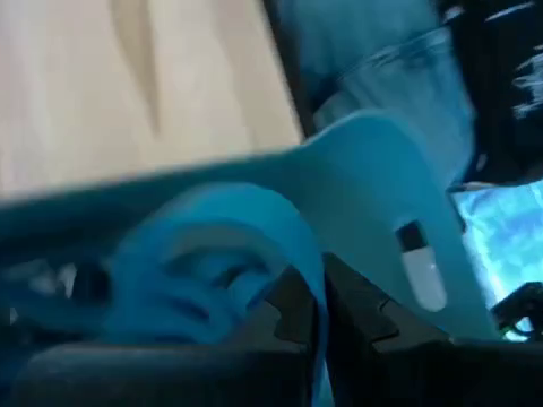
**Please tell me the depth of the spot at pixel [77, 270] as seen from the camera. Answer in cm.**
about 20.8 centimetres

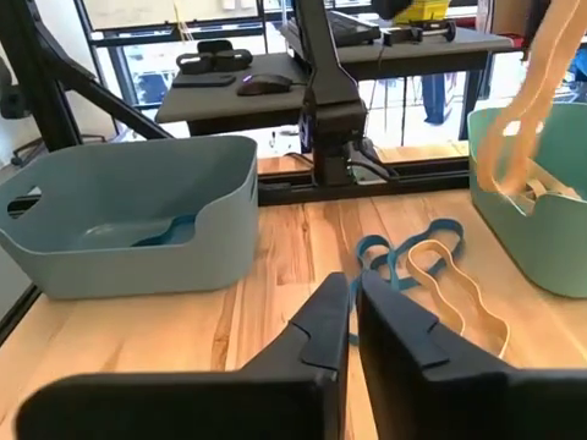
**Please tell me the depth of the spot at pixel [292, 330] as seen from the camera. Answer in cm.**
about 7.0 centimetres

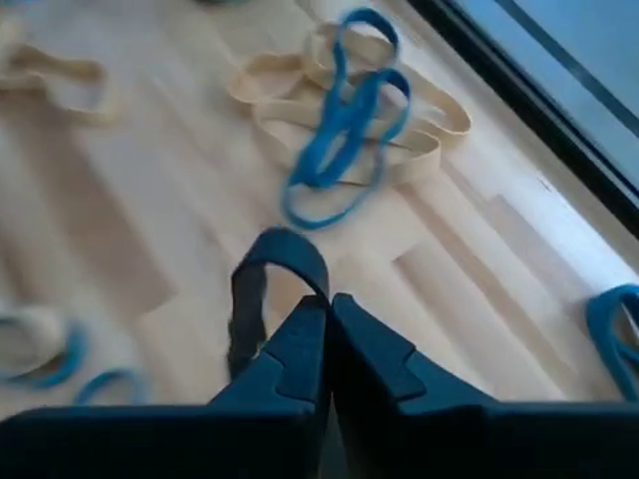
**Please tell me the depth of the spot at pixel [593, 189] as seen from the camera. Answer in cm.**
about 36.9 centimetres

